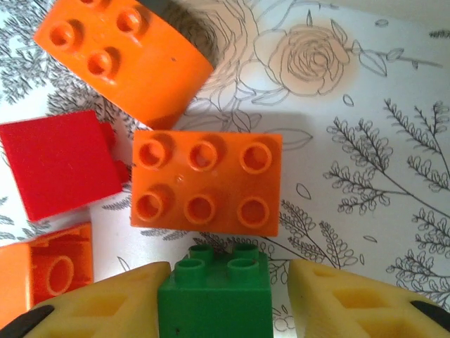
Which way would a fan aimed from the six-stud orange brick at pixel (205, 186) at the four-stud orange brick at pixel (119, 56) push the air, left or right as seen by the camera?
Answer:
left
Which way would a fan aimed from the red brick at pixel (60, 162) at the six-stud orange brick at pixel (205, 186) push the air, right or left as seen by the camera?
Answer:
right
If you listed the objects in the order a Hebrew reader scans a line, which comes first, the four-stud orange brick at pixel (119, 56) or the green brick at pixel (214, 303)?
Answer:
the green brick
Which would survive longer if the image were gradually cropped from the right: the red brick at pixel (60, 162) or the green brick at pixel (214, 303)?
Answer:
the red brick
